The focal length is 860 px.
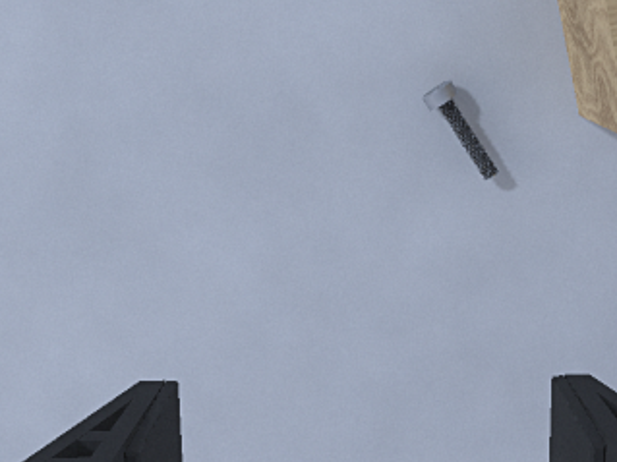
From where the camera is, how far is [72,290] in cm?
31.8

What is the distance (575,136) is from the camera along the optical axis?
0.954 ft

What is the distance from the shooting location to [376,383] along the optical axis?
1.043 ft

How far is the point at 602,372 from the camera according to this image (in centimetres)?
31.0

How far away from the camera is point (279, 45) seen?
291 mm

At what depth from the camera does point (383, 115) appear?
29.4 centimetres

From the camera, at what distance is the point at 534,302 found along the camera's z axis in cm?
30.6

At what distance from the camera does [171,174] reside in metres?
0.30
